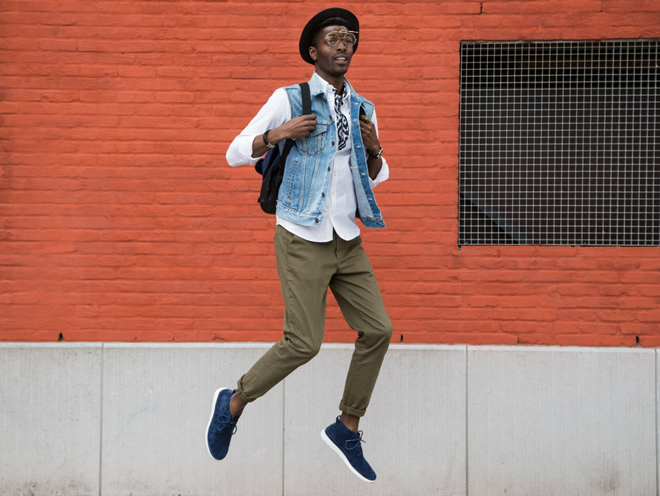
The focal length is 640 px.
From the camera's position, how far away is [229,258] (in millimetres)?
4389

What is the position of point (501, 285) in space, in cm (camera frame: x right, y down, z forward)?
(117, 26, 438)

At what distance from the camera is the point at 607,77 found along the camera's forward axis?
455cm

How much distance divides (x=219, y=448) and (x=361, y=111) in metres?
1.91

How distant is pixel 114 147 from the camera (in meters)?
4.40

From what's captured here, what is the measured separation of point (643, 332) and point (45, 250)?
13.5 ft

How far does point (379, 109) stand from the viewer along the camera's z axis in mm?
4384

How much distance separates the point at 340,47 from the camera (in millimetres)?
3187

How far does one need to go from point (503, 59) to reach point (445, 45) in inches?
18.0

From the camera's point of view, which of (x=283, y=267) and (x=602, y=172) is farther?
(x=602, y=172)

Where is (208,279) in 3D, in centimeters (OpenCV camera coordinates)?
(-84, 21, 439)

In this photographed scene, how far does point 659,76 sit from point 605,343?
1899mm

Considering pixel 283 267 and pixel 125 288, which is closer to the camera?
pixel 283 267

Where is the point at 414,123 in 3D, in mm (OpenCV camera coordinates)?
(579, -848, 4392)

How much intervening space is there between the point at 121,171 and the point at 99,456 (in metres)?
1.97

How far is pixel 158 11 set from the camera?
14.4 feet

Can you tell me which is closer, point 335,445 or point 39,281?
point 335,445

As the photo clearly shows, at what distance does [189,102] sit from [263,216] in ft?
3.05

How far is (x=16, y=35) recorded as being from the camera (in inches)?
172

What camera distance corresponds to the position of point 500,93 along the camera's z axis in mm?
4549

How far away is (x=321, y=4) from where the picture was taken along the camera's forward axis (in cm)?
438
